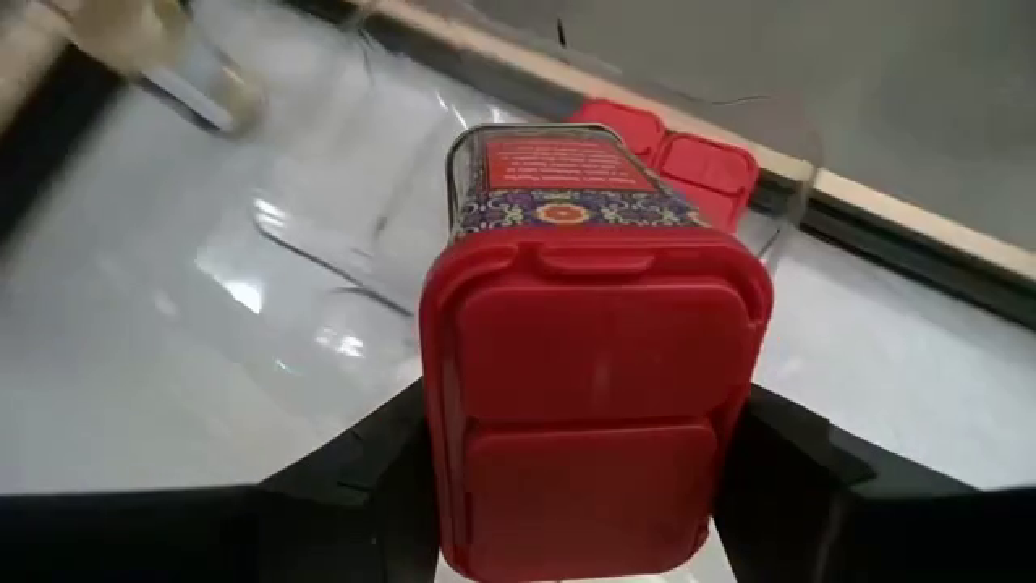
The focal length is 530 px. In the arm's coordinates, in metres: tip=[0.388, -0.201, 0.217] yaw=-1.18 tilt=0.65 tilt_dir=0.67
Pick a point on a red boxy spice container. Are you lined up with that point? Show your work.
Red boxy spice container: pixel (598, 381)
Going straight down, the gripper lands at: (574, 382)
Offset right in the image ≈ 0.008 m
Offset up in the image ≈ -0.003 m
Image right, in the arm's axes = (cos(yaw), sin(yaw)) = (cos(-1.18), sin(-1.18)) = (0.381, -0.925)
Image up, in the arm's axes = (-sin(yaw), cos(yaw)) = (0.925, 0.381)
Move = offset right * image right + offset up * image up = 0.008 * (0.381, -0.925) + (-0.003) * (0.925, 0.381) = (0.000, -0.009) m
Target = tip + move = (0.388, -0.201) + (0.000, -0.009) = (0.388, -0.210) m
Distance to move = sqrt(0.000^2 + (-0.009)^2) = 0.009 m
Lined up (within 0.02 m)? 0.009 < 0.02, so yes
